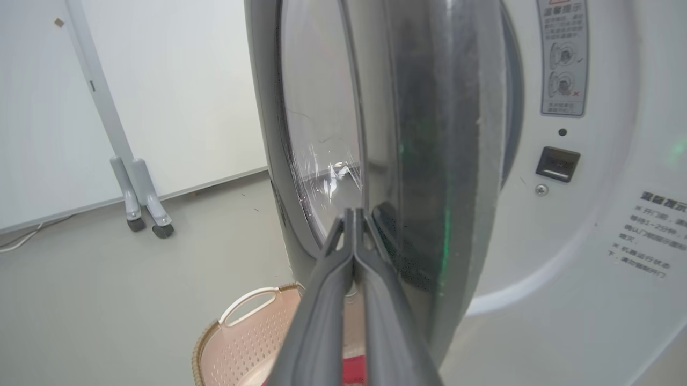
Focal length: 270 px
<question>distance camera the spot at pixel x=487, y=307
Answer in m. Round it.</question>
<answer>~0.23m</answer>
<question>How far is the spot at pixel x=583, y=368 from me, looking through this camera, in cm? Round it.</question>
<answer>~18cm</answer>
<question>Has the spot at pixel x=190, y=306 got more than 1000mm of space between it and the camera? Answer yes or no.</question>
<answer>No</answer>
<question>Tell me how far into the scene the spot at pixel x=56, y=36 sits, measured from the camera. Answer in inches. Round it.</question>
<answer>~27in</answer>
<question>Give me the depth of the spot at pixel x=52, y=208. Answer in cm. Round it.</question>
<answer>~84cm</answer>
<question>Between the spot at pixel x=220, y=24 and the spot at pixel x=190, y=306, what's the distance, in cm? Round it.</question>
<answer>~90cm</answer>
